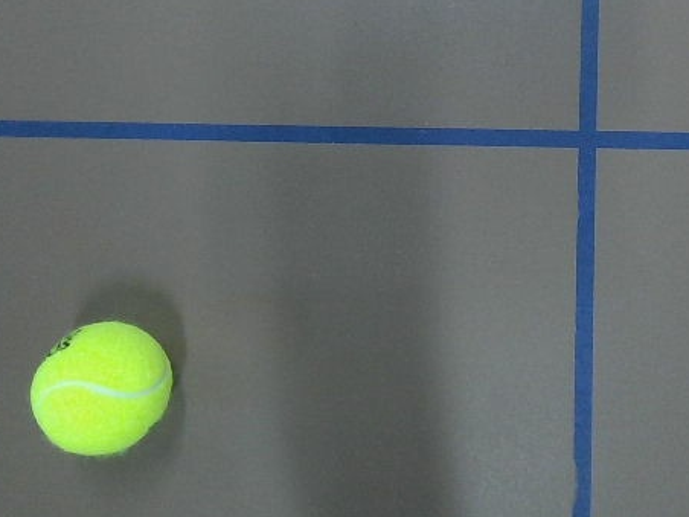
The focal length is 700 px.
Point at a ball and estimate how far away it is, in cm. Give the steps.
Location: (101, 386)
Endpoints: (54, 346), (146, 430)
Size in pixels = sqrt((146 - 54)^2 + (430 - 346)^2) = 125 px
Actual size: about 6.4 cm
Distance = focal length * actual size / size in pixels = 700 * 6.4 / 125 = 35.8 cm
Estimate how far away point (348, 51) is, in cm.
41.9
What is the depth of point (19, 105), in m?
0.429
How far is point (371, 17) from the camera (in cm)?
42.0
